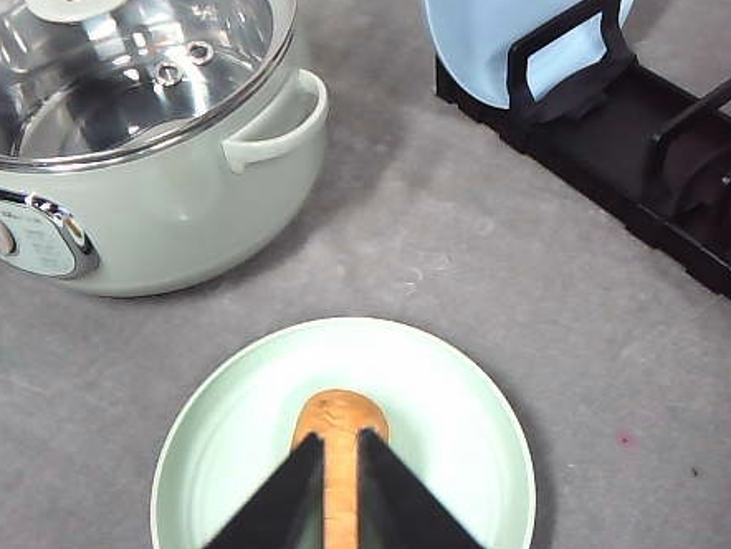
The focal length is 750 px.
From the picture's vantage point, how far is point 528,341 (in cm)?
46.1

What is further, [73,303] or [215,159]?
[73,303]

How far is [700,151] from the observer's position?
52.6 centimetres

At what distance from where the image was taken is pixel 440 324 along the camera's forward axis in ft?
1.554

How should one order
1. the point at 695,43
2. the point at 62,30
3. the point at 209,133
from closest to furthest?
the point at 209,133, the point at 62,30, the point at 695,43

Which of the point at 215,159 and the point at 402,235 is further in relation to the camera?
the point at 402,235

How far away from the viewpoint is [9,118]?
495 millimetres

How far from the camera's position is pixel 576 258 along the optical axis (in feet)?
1.623

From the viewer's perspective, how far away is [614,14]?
0.553 m

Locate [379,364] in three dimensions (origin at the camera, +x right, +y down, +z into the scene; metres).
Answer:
(0.008, 0.054, 0.448)

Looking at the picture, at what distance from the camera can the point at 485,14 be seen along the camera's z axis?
535mm

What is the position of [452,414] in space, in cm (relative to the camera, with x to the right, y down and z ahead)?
(5.0, 8.0, 42.9)

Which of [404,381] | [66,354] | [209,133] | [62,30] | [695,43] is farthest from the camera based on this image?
[695,43]

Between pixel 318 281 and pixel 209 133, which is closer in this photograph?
pixel 209 133

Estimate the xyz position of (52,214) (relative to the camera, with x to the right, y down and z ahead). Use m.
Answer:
(-0.174, -0.033, 0.410)

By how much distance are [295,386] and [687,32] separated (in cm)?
43.4

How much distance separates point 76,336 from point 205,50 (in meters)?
0.225

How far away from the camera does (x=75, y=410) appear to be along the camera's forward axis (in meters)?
0.457

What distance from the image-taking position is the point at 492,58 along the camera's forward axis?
21.66 inches

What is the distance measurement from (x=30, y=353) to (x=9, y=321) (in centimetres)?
3.4

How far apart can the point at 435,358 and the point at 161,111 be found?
11.58 inches

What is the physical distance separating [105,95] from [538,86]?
32.0 centimetres

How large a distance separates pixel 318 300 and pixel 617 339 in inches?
7.37
